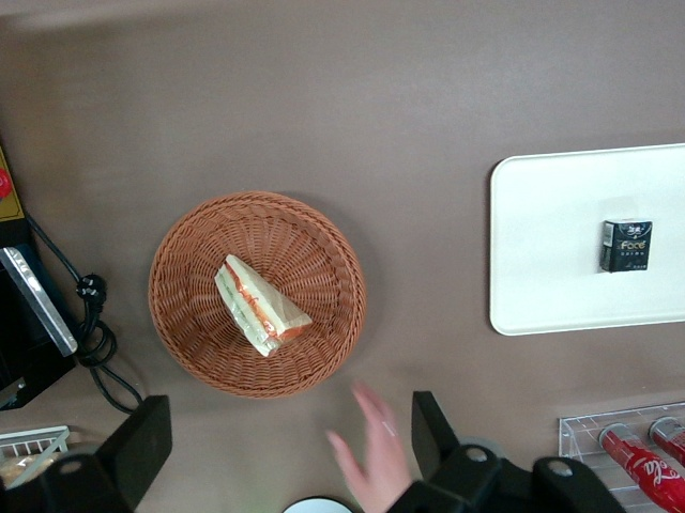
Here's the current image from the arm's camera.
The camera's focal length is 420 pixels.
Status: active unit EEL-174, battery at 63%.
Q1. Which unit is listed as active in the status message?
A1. The active unit is EEL-174.

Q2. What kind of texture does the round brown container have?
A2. A woven wicker texture

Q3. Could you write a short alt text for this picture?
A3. A wrist-camera view of a table with a wrapped sandwich in a round basket, a small dark box on a white tray, and red bottles in a clear holder.

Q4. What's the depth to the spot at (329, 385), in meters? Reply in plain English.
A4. From where the picture was taken, the spot at (329, 385) is about 0.652 m away.

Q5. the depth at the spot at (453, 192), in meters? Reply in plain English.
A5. From where the picture was taken, the spot at (453, 192) is about 0.584 m away.

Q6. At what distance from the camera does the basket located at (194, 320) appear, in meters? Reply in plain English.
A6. The range from the camera to the basket located at (194, 320) is 0.609 m.

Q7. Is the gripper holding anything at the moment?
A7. No, it looks empty

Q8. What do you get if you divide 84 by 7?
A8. Dividing 84 by 7 gives 12.

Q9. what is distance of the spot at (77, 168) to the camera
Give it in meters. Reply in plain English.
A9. The spot at (77, 168) appears at a camera distance of 0.569 m.

